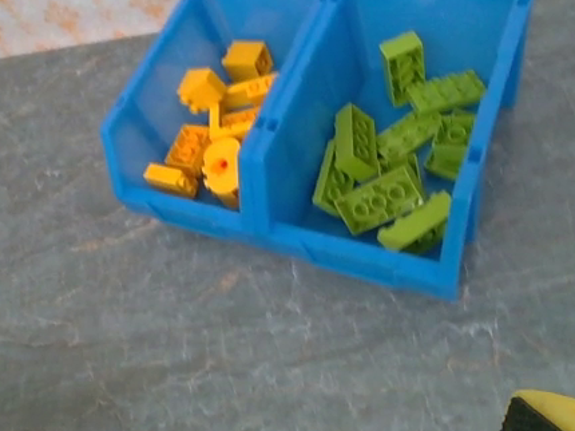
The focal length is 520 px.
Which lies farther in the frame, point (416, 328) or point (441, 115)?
point (441, 115)

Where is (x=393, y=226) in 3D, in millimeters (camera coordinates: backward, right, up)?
(-408, 80, -9)

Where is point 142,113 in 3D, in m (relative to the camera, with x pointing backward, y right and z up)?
(-0.469, -0.133, 0.094)

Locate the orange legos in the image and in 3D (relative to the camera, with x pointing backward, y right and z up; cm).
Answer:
[207, 127], at (-51.2, -7.9, 8.7)

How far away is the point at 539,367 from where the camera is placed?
0.369 m

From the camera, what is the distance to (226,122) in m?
0.516

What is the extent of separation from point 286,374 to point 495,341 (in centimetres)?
15.4

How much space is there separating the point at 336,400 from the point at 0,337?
341 mm

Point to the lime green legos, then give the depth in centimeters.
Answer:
(388,176), 42.2 centimeters

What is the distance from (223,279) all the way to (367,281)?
12.6 cm

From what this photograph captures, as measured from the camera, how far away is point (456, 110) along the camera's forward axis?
46.9cm

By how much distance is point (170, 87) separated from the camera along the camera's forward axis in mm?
496

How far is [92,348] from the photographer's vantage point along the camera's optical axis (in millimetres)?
466

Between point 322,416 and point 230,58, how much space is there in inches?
14.39

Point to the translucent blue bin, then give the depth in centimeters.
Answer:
[341, 250], 38.7 centimeters

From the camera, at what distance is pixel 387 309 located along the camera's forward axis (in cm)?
41.5

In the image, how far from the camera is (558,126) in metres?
0.455

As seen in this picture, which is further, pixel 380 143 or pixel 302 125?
pixel 380 143

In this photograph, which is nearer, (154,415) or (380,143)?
(154,415)

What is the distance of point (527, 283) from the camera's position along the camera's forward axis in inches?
15.70
